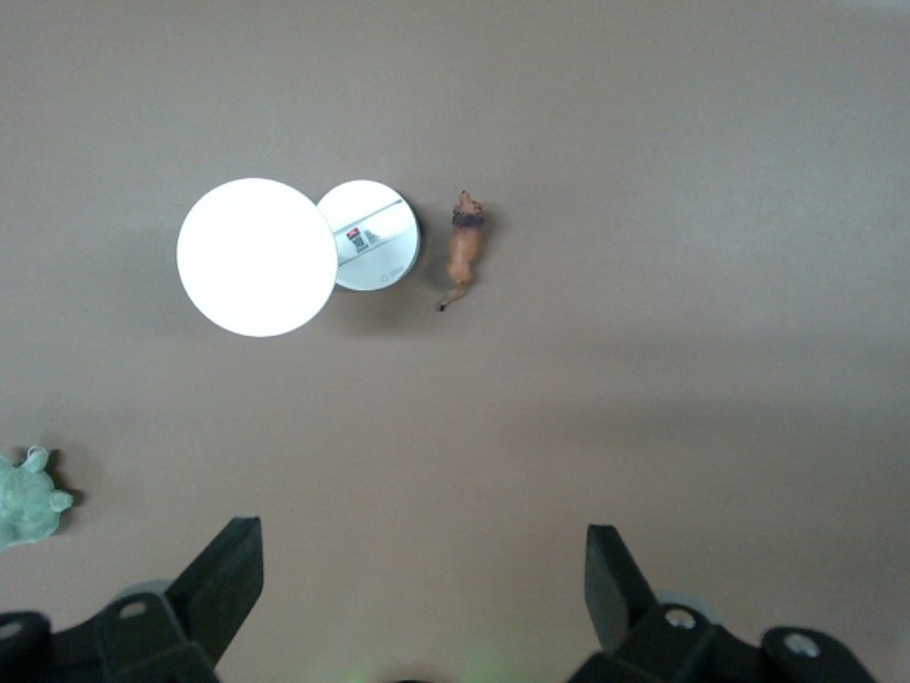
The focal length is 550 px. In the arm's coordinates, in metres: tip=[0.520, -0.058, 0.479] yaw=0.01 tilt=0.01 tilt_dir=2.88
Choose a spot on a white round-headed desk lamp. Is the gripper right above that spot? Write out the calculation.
White round-headed desk lamp: pixel (260, 255)
Spot straight below the gripper: (455, 365)
Error right in the picture: about -0.138 m
Error up in the picture: about 0.112 m
Picture right, in the arm's axes = (cos(yaw), sin(yaw)) = (cos(0.01), sin(0.01)) = (1.000, 0.010)
Picture up, in the arm's axes = (-sin(yaw), cos(yaw)) = (-0.010, 1.000)
Move = error right * picture right + error up * picture up = -0.138 * (1.000, 0.010) + 0.112 * (-0.010, 1.000) = (-0.139, 0.111) m
Target = tip + move = (0.520, -0.058) + (-0.139, 0.111) = (0.381, 0.053) m
Distance to move = sqrt((-0.139)^2 + 0.111^2) = 0.178 m
Lined up (within 0.02 m)? 0.178 >= 0.02, so no
